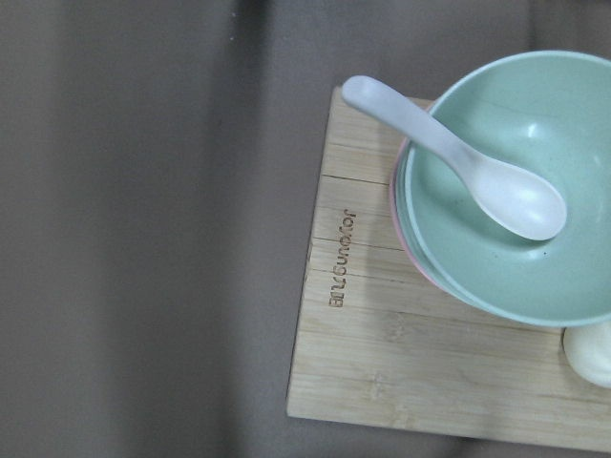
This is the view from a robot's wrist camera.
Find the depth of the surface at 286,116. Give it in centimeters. approximately 32.1 cm
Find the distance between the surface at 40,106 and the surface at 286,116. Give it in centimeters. approximately 17.6 cm
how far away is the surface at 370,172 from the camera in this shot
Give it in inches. approximately 12.5 in
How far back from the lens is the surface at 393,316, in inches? approximately 12.8 in
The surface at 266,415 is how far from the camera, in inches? approximately 13.1 in
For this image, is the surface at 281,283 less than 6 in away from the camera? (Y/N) N
